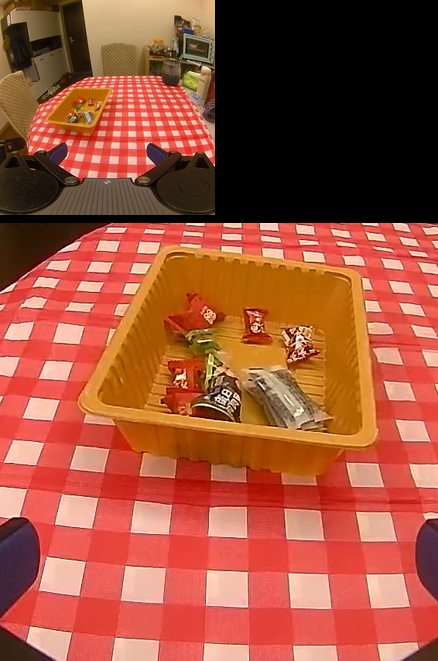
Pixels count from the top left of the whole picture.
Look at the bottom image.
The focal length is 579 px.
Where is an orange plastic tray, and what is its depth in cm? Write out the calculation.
Pixel: (237, 453)
Edges: (109, 342), (373, 379)
Size in pixels = √((373 - 109)² + (379 - 342)²) = 267 px
Real size ≈ 21.4 cm
Depth = focal length · real size / size in pixels = 579 · 21.4 / 267 = 46.4 cm
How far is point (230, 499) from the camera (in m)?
0.424
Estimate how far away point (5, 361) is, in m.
0.537
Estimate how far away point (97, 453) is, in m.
0.451
